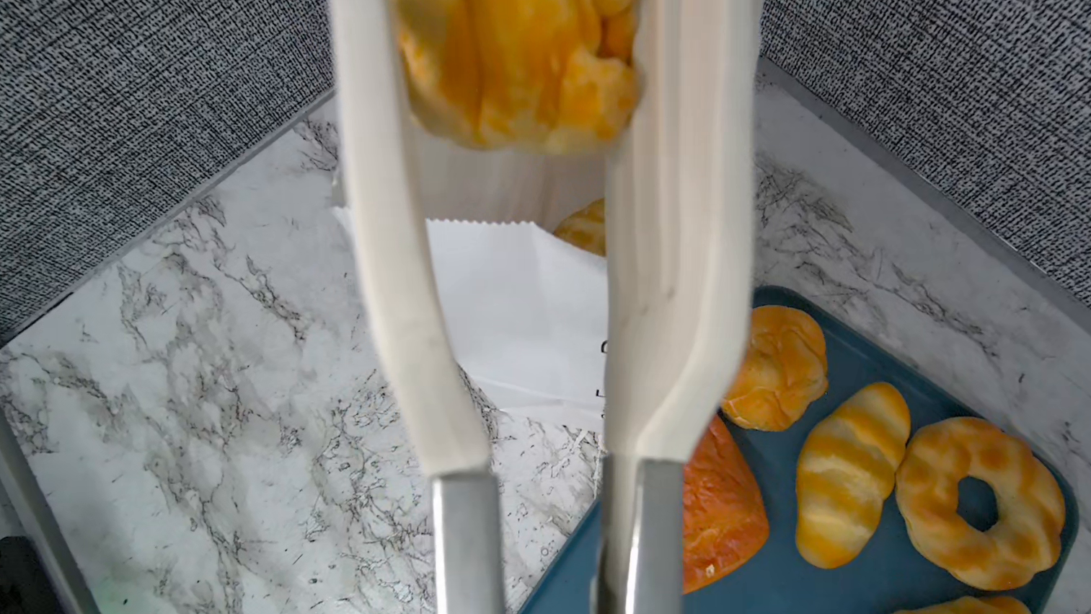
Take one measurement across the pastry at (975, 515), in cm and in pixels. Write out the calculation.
Physical span ≈ 9.9 cm
Edge pixels: (946, 569), (1017, 439)
Apparent span = √((1017 - 946)² + (569 - 439)²) = 148 px
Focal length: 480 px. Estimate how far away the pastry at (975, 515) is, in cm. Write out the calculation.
Depth = focal length × physical span / apparent span = 480 × 9.9 / 148 = 32.1 cm
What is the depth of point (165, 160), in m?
0.485
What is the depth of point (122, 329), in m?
0.429
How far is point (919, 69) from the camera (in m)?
0.397
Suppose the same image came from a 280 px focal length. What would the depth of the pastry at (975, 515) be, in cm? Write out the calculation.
Depth = focal length × physical span / apparent span = 280 × 9.9 / 148 = 18.7 cm
